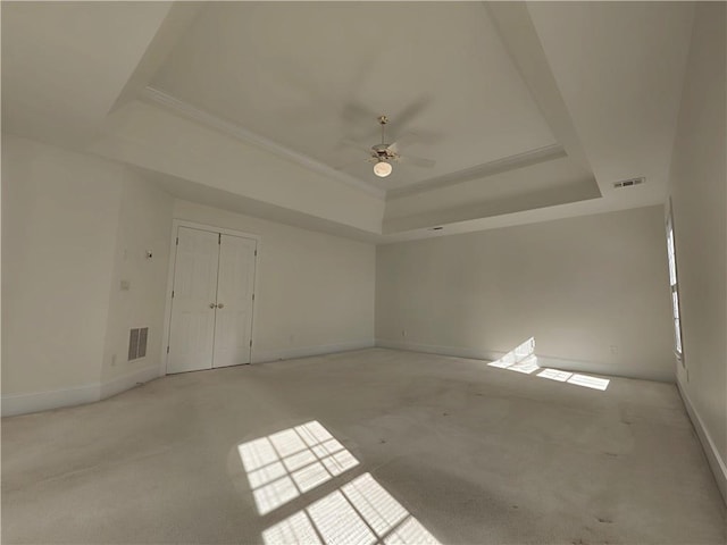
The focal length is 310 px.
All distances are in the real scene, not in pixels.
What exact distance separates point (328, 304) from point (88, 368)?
4.10m

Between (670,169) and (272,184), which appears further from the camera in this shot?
(272,184)

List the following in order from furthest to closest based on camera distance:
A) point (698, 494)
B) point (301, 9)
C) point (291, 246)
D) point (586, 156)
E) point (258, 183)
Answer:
point (291, 246) → point (258, 183) → point (586, 156) → point (301, 9) → point (698, 494)

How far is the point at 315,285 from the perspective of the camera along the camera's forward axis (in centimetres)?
650

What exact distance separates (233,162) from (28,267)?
2.37m

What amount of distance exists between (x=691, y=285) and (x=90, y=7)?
4.57m

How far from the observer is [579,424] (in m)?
2.81

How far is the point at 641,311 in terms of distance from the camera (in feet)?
15.2

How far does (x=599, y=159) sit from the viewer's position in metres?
3.30

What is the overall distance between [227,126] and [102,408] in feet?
11.0

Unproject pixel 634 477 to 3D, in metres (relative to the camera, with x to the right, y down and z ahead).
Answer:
(1.70, 1.28, 1.93)

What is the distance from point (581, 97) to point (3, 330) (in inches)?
211

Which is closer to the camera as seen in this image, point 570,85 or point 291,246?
point 570,85

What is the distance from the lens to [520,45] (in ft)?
6.81

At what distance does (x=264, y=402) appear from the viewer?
3.33 meters

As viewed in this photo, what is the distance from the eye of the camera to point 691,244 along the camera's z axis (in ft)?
7.92

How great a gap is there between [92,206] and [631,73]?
16.3ft

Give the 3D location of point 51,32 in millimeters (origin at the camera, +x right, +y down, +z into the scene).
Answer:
(-1877, -1446, 1860)

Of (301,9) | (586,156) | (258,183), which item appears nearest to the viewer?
(301,9)

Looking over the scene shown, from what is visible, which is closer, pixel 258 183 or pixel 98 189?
pixel 98 189

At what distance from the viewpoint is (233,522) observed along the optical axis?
150cm

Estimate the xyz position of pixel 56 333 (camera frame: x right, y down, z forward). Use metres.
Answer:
(-3.07, 0.61, 3.09)

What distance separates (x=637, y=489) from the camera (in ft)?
5.92
